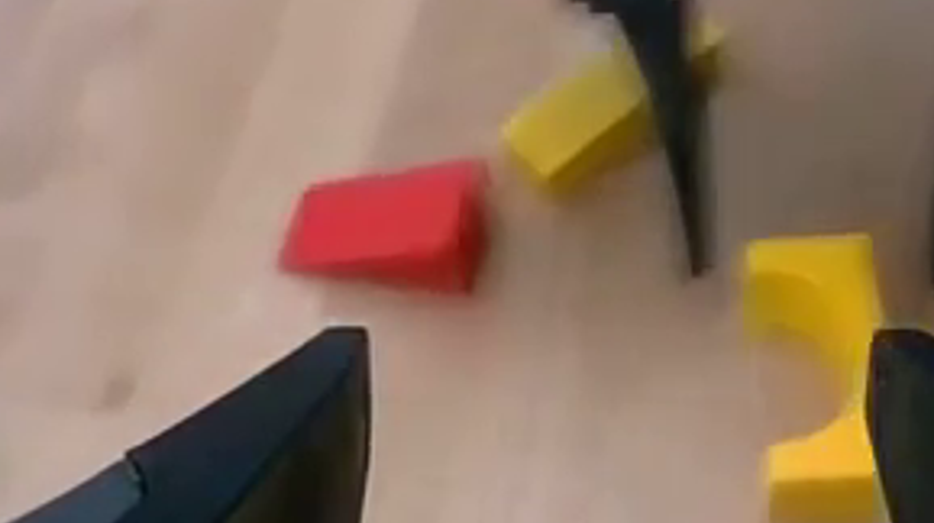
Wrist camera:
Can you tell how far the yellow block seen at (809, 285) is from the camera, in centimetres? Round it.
The yellow block seen at (809, 285) sits 25 cm from the camera.

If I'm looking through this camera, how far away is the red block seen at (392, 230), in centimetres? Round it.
In camera coordinates, the red block seen at (392, 230) has a depth of 29 cm.

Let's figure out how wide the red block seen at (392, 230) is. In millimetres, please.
The real-world width of the red block seen at (392, 230) is close to 31 mm.

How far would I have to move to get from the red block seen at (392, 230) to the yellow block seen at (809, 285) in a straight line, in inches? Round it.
The vector from the red block seen at (392, 230) to the yellow block seen at (809, 285) has a length of 4 in.

